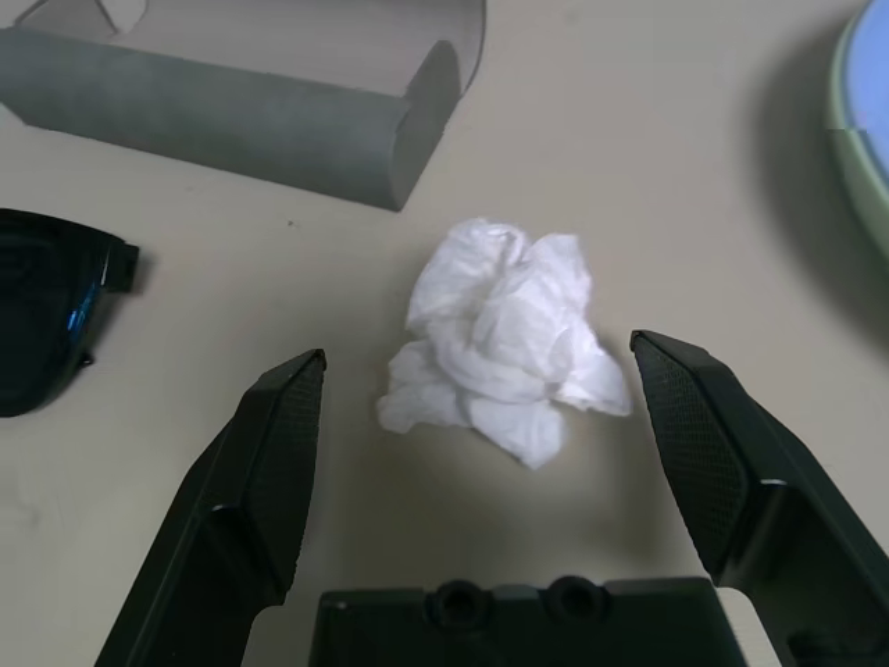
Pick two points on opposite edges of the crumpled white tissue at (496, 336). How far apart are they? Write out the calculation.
Actual size ≈ 5.4 cm
Edges: (407, 313), (621, 370)
Apparent size = √((621 - 407)² + (370 - 313)²) = 221 px
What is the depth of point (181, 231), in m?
0.167
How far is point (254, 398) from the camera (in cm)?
10.0
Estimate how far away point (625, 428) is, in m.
0.132
